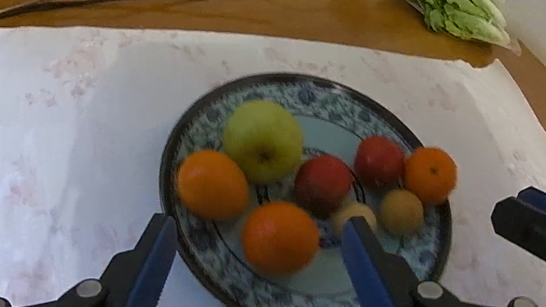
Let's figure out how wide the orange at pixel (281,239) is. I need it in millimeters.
35 millimeters
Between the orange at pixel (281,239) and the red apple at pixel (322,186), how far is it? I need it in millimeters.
42 millimeters
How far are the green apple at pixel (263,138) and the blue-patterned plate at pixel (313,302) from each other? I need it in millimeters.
86 millimeters
